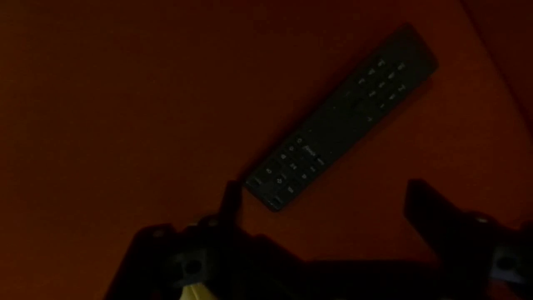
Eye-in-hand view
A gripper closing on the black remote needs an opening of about 1.7 inches.
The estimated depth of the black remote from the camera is 9.6 inches.
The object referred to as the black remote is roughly 7.2 inches long.
